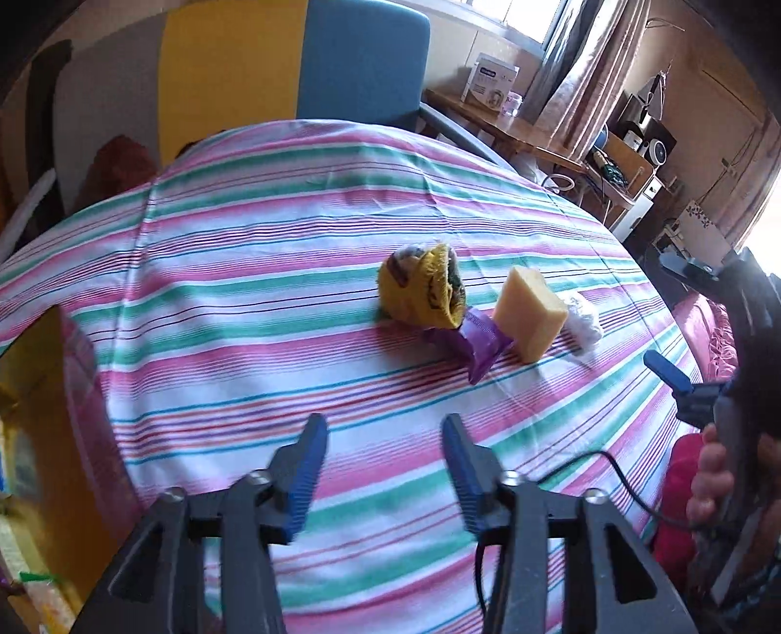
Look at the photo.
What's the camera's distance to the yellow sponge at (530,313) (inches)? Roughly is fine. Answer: I'd estimate 9 inches.
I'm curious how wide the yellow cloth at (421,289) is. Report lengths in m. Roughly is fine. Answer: Something like 0.06 meters.
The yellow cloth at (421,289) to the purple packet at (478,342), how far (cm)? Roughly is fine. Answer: Best guess: 6 centimeters.
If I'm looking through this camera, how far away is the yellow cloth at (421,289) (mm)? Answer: Close to 205 millimeters.
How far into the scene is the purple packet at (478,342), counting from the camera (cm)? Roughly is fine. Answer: I'd estimate 21 centimeters.
